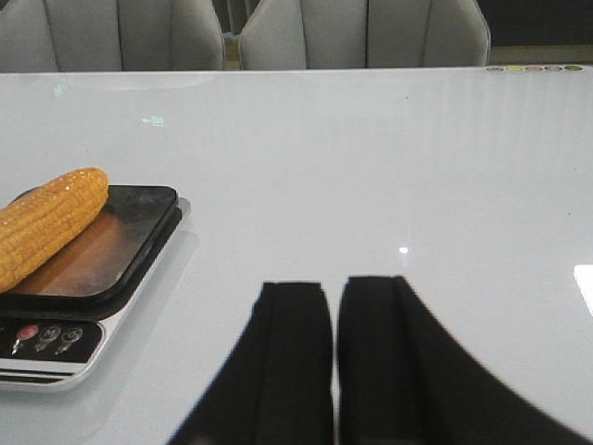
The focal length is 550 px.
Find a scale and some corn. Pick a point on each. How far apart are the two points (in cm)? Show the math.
Scale: pixel (38, 337), depth ≈ 33.2 cm
Corn: pixel (18, 238), depth ≈ 34.8 cm
Gap in the image plane ≈ 6.1 cm
Depth gap = 34.8 - 33.2 = 1.6 cm
Total distance = √(gap in the image plane² + depth gap²) = √(6.1² + 1.6²) = 6.3 cm
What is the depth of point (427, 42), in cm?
106.8
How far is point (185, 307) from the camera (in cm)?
38.4
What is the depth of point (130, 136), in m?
0.670
